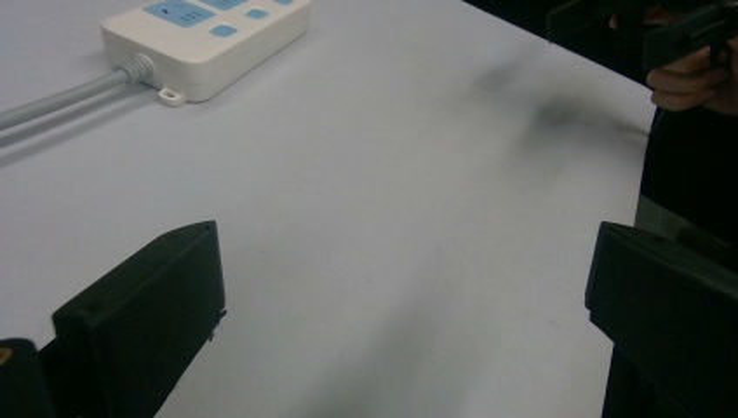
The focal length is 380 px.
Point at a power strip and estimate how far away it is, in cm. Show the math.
Location: (206, 40)
Edges: (107, 51), (277, 51)
Size in pixels = 277 - 107 = 170 px
True size: about 11.6 cm
Depth = focal length * true size / size in pixels = 380 * 11.6 / 170 = 25.9 cm
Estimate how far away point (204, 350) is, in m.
0.145
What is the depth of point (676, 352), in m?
0.063
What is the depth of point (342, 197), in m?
0.219
